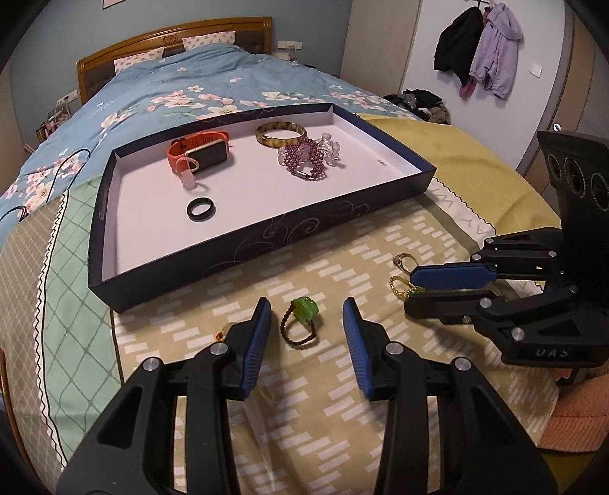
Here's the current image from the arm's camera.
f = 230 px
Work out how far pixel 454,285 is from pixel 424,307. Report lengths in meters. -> ~0.032m.
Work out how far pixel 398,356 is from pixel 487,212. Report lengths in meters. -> ~0.263m.
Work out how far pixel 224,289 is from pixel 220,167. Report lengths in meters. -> ~0.133m.
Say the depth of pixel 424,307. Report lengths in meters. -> ~0.123m.
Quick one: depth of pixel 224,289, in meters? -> ~0.135m.
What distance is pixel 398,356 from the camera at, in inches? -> ~2.8in.
